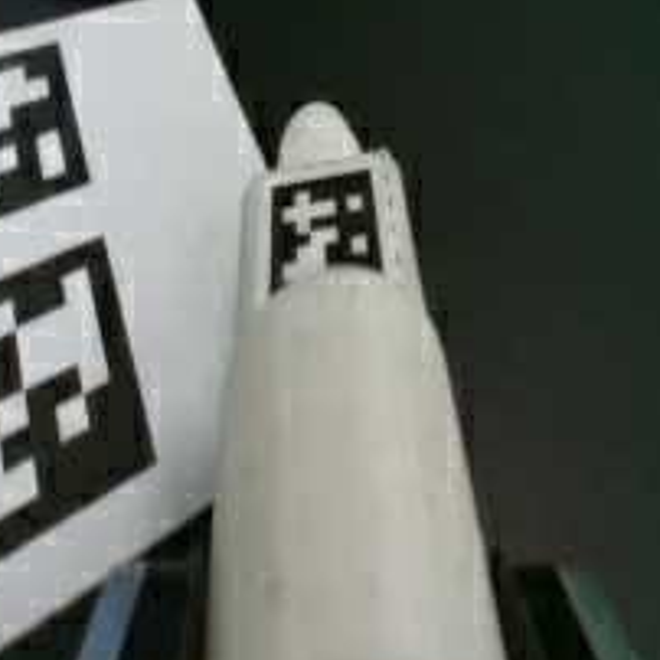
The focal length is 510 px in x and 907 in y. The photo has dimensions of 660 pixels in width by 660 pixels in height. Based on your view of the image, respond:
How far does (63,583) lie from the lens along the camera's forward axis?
0.339ft

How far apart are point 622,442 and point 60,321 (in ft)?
0.48

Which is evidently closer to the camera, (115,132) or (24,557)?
(24,557)

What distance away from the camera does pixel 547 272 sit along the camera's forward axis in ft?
0.53

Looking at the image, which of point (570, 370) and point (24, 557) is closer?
point (24, 557)

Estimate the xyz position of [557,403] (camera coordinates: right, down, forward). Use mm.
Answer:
(61, 11, 140)

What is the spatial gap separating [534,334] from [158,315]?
0.10 metres

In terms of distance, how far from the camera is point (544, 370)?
145 mm

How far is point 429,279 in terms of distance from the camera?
155mm

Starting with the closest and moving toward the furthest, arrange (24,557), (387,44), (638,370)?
(24,557) → (638,370) → (387,44)

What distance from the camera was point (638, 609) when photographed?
117 mm

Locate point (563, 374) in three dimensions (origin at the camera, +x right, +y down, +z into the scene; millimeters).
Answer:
(65, 7, 145)

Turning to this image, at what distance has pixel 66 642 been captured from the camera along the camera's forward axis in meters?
0.10

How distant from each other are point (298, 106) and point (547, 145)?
0.300 feet

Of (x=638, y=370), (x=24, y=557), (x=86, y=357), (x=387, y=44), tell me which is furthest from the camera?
(x=387, y=44)

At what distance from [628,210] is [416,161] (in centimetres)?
7.4

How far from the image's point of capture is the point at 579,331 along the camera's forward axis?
15.3 cm

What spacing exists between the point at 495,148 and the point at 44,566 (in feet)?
0.52

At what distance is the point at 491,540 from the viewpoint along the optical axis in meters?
0.12

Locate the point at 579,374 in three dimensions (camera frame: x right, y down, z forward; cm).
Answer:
(7.0, 0.7, 14.6)

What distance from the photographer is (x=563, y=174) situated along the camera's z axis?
18.5 cm

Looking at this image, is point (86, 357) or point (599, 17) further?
point (599, 17)
